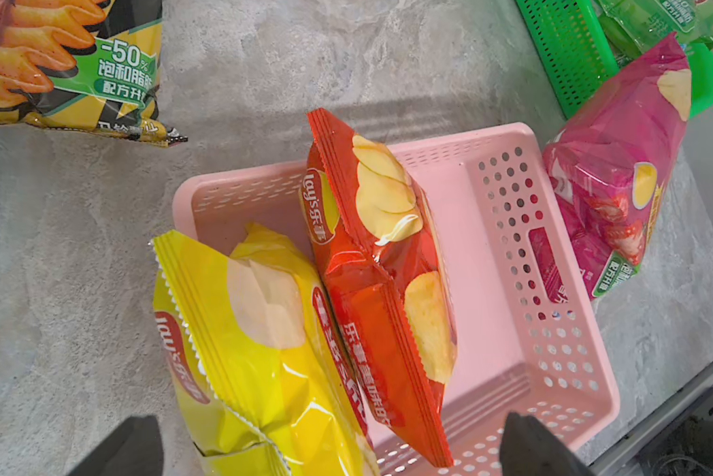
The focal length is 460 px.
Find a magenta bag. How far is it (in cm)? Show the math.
Pixel: (608, 161)
Edges: (553, 140), (669, 177)
Apparent size = sqrt((669 - 553)**2 + (177 - 140)**2) = 122 px
True size ~ 11.3 cm
Distance = focal length * true size / apparent size = 460 * 11.3 / 122 = 42.6 cm
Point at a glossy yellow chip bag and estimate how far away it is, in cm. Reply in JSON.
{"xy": [268, 400], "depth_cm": 16.9}
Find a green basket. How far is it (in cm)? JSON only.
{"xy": [554, 3], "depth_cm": 55.7}
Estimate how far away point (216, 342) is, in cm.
16.7
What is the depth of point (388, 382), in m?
0.23
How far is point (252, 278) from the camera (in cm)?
17.2
